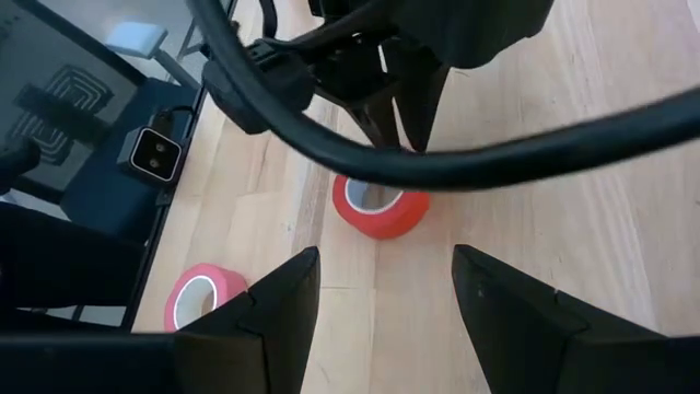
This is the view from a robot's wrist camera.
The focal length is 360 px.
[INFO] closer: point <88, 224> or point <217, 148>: point <217, 148>
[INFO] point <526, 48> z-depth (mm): 246
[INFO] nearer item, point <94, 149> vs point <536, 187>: point <536, 187>
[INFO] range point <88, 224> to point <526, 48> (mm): 1134
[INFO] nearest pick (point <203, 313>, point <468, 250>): point <468, 250>
